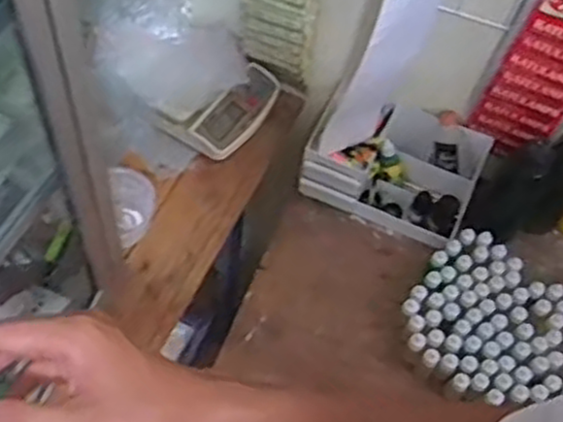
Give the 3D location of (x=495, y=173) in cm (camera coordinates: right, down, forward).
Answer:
(31.0, -5.6, 112.2)

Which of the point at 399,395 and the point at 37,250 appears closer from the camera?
the point at 37,250

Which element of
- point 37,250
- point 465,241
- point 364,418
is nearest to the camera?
point 364,418

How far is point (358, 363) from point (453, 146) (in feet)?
1.05

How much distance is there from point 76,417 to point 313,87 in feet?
2.46

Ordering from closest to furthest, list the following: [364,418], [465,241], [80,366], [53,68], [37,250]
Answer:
[80,366] < [364,418] < [53,68] < [37,250] < [465,241]

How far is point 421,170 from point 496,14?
25.2 centimetres

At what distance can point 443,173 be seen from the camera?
41.59 inches

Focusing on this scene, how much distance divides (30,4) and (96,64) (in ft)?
1.66

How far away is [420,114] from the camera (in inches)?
41.61

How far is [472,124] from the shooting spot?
103.3 cm

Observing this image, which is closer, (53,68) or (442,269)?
(53,68)

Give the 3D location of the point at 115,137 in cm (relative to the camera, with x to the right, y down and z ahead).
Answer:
(-20.8, -9.3, 94.4)

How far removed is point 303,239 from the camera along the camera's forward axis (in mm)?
1037

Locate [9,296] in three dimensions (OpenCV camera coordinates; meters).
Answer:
(-0.294, 0.092, 0.813)

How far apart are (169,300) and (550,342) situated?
1.524ft

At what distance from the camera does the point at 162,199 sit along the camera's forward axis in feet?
3.13

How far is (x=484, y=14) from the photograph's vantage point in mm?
893

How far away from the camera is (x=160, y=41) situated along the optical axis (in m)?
1.01

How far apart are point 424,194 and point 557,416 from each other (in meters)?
0.57

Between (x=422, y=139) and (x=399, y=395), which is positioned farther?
(x=422, y=139)

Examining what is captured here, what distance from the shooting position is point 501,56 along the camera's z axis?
92.0cm

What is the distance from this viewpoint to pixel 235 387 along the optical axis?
463 mm
